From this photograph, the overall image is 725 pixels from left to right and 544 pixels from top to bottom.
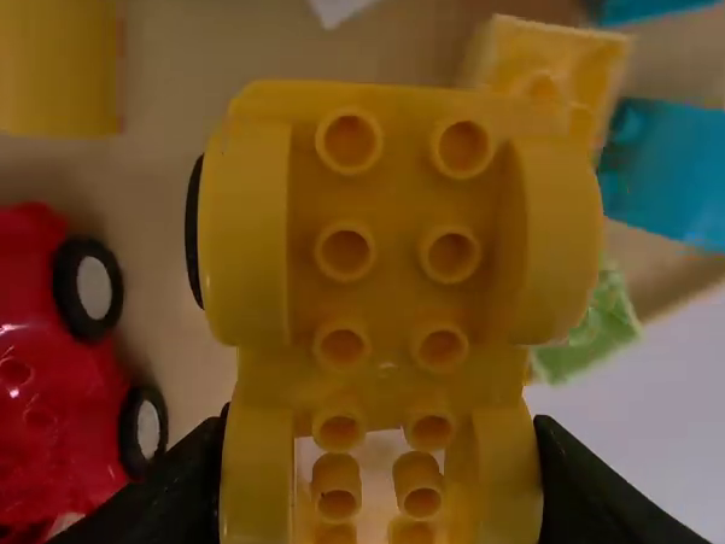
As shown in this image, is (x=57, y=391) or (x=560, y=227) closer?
(x=560, y=227)

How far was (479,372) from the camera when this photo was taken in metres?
0.08

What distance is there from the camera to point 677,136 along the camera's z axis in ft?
0.38

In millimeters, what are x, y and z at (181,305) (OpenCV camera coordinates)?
(-55, 10, 143)

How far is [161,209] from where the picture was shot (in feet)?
0.43

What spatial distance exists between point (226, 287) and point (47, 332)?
78 mm

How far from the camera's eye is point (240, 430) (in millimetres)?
78

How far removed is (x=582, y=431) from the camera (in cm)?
17.7

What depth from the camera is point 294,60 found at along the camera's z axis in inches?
4.71

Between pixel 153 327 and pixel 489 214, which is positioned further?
pixel 153 327

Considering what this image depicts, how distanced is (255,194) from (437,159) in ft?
0.09

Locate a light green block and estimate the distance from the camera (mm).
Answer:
(592, 331), 135 mm

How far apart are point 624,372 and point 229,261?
15.8 cm

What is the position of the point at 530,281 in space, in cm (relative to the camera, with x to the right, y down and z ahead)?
(2.4, 0.1, 6.6)

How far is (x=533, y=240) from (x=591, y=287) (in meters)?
0.01

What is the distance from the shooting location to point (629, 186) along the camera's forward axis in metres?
0.12

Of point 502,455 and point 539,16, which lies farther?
point 539,16

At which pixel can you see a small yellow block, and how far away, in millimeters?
(550, 71), 106 millimeters

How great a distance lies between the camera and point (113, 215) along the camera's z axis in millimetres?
131
